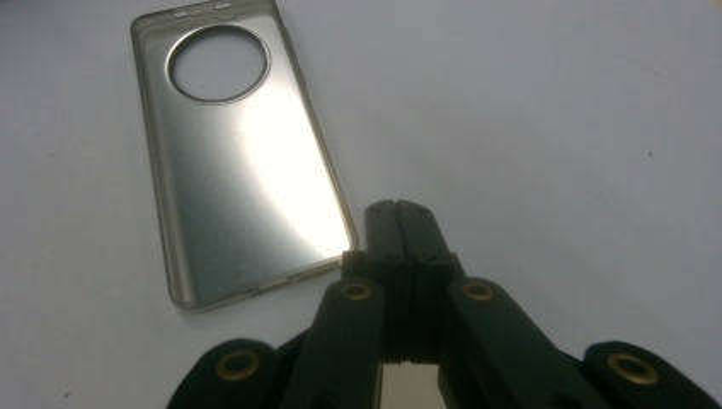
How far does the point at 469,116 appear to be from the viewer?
0.630 feet

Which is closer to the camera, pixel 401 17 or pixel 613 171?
pixel 613 171

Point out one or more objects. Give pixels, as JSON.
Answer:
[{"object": "grey see-through phone case", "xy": [247, 161]}]

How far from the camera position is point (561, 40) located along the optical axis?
215 mm

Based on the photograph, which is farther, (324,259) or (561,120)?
(561,120)

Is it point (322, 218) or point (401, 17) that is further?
point (401, 17)

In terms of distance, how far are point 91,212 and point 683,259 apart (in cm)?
26.4

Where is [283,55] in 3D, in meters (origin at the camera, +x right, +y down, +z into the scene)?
(-0.043, -0.084, 0.208)

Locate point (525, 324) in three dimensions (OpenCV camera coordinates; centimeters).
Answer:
(2.8, 2.0, 6.2)

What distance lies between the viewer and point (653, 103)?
0.640 ft

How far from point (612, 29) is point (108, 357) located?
0.306 m

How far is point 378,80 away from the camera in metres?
0.202

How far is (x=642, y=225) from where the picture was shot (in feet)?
0.547

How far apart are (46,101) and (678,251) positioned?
0.314m

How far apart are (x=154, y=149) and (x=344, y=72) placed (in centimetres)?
10.6

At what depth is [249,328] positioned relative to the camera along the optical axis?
5.84 inches

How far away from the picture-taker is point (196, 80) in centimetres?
20.0

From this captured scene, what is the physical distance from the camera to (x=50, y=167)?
0.176 m
